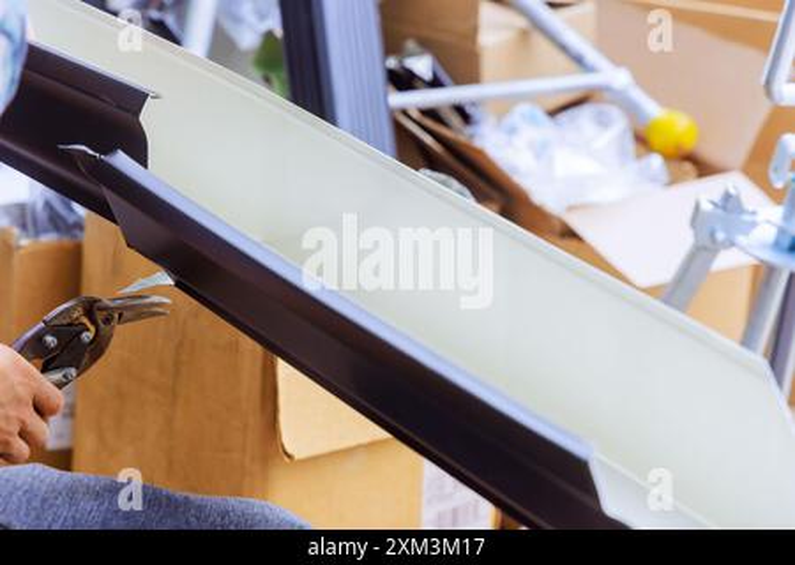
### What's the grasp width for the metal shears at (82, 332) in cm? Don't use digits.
Six centimetres

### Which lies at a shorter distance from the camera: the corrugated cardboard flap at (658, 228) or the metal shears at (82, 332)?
The metal shears

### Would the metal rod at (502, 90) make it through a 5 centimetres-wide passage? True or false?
True

